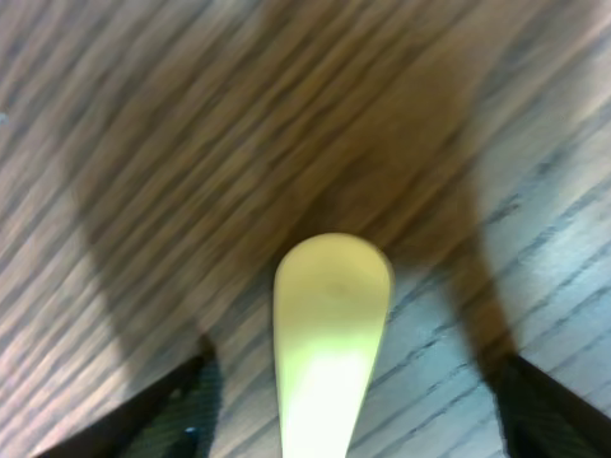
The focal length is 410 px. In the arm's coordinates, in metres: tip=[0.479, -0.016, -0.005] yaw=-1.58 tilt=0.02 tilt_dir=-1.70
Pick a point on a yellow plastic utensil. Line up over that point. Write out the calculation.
Yellow plastic utensil: pixel (331, 332)
Going straight down, the gripper lands at: (350, 378)
Gap right in the image ~ -0.003 m
Gap up in the image ~ 0.018 m
Image right, in the arm's axes = (cos(yaw), sin(yaw)) = (cos(-1.58), sin(-1.58)) = (-0.009, -1.000)
Image up, in the arm's axes = (-sin(yaw), cos(yaw)) = (1.000, -0.009)
Move = gap right * image right + gap up * image up = -0.003 * (-0.009, -1.000) + 0.018 * (1.000, -0.009) = (0.018, 0.003) m
Goal = tip + move = (0.479, -0.016) + (0.018, 0.003) = (0.497, -0.013) m
Length of the move = sqrt(0.018**2 + 0.003**2) = 0.018 m
Lined up before moving (within 0.02 m)? 0.018 < 0.02, so yes
